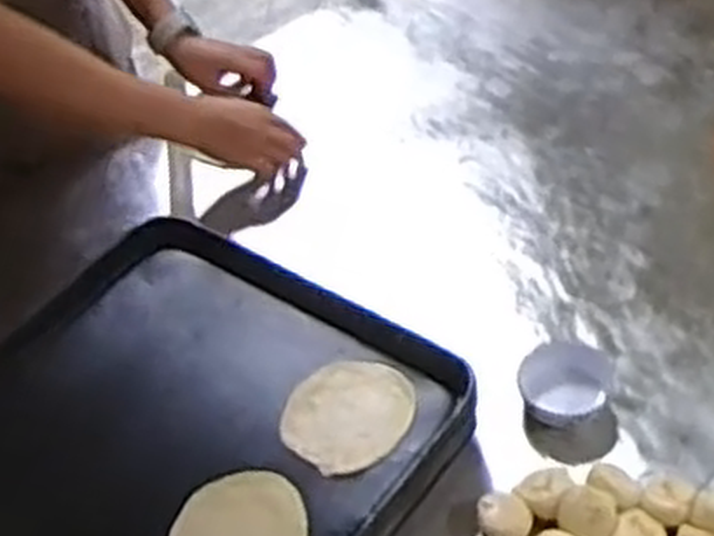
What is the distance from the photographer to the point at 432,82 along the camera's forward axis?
1300 mm

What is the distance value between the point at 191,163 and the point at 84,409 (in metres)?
0.350

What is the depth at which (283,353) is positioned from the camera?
1.026m

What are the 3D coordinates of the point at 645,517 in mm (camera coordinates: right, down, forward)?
(232, 200, 867)

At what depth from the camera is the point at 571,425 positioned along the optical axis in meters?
0.960

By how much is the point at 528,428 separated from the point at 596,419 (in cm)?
6.2

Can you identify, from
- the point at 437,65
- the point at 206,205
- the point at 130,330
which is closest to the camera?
the point at 130,330

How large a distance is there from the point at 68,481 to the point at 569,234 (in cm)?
53.4

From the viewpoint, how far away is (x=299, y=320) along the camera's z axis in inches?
41.66

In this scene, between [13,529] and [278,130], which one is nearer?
[13,529]

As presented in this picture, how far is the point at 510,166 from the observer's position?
1195 millimetres

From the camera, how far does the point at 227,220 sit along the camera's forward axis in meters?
1.185

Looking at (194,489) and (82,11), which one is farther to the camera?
(82,11)

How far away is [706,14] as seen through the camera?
1.350 metres

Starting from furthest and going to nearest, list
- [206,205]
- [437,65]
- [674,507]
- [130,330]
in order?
[437,65] → [206,205] → [130,330] → [674,507]

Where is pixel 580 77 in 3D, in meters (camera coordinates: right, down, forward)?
(0.262, -0.221, 1.290)

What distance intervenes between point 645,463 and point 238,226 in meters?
0.494

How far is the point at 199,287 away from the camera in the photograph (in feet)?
3.528

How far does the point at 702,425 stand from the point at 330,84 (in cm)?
60.0

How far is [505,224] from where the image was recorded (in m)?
1.140

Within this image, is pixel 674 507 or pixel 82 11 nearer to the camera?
pixel 674 507

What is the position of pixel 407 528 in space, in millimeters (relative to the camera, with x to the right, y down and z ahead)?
(42, 211, 894)

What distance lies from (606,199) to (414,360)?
1.111ft
